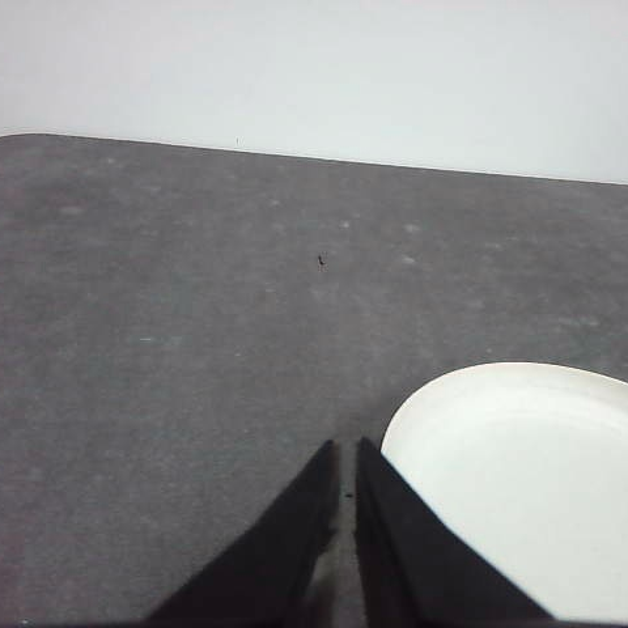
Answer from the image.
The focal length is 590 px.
Quick one: fingertip distance to the white plate at pixel (x=576, y=496) in m? Answer in JSON.
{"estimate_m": 0.211}
